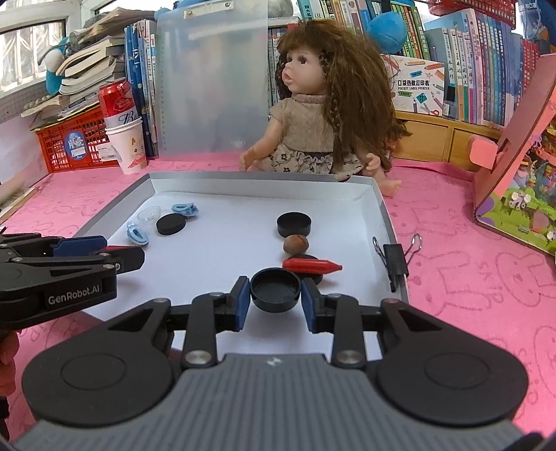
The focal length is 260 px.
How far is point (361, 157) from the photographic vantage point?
0.317m

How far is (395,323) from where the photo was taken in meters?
0.071

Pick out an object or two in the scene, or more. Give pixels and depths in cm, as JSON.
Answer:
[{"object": "black cap", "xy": [275, 290], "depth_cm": 15.3}]

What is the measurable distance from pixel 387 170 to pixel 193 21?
0.427 metres

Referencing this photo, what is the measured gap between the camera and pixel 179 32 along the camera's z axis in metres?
0.366

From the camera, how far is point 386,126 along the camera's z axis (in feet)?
0.959

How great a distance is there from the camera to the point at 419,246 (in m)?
0.231

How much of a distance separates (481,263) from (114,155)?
66.3 centimetres

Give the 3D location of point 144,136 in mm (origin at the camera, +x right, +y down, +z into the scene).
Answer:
(-261, -170, 456)

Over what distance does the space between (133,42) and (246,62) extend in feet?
0.788

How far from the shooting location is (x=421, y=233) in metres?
0.248

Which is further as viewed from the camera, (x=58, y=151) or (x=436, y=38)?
(x=58, y=151)

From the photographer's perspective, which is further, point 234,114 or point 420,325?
point 234,114

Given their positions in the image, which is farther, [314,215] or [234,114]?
[234,114]

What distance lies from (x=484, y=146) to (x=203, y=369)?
1.177ft

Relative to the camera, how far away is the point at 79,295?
99 millimetres

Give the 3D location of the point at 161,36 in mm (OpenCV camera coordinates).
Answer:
(-219, -356, 369)

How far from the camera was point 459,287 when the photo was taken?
0.595 feet
